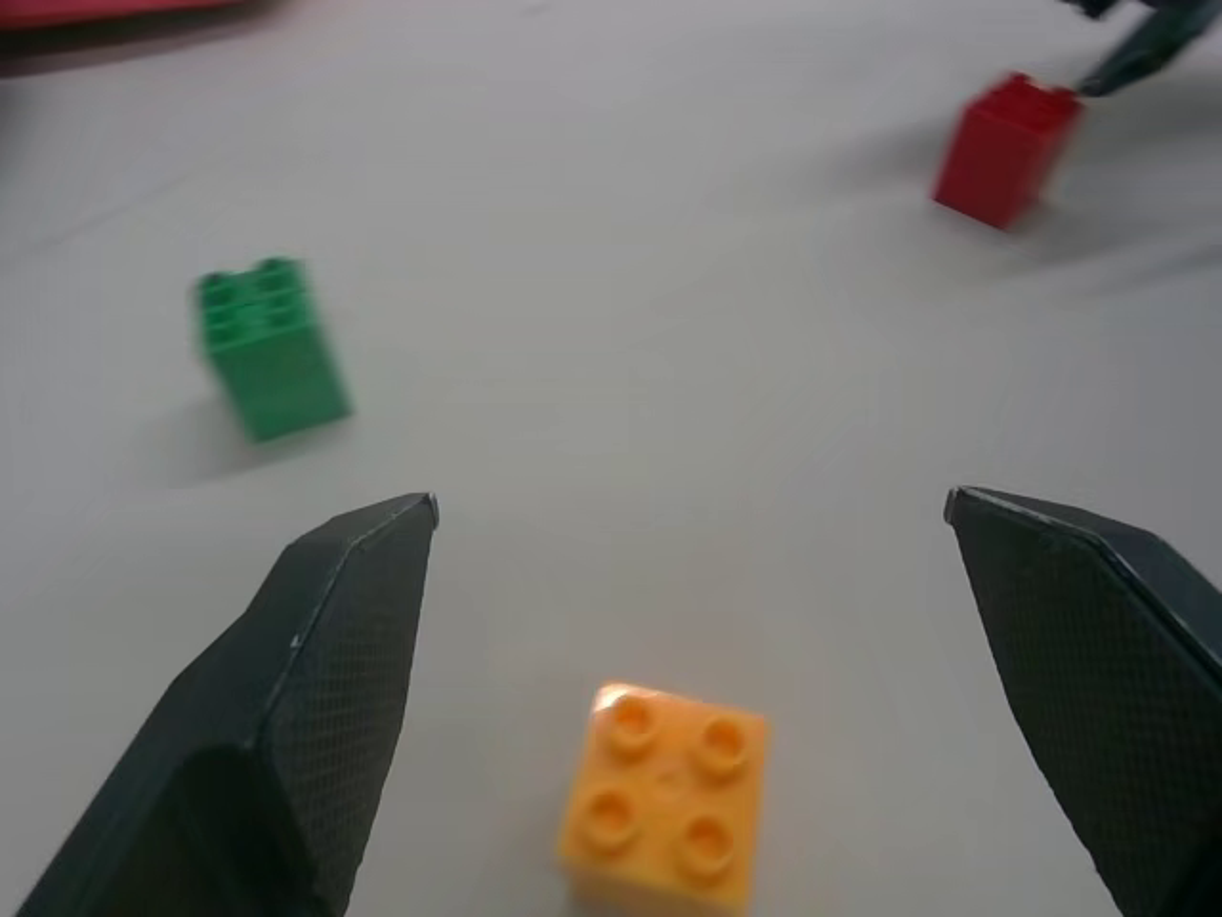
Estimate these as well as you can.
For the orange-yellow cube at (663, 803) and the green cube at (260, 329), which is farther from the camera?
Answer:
the green cube
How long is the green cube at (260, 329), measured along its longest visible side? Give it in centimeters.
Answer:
4.6 centimeters
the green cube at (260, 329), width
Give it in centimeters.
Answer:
2.9 centimeters
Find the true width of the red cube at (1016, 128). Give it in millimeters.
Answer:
36 millimeters
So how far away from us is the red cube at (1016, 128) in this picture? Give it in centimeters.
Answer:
25.6 centimeters
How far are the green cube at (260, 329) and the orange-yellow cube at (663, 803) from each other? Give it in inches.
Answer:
6.2 inches
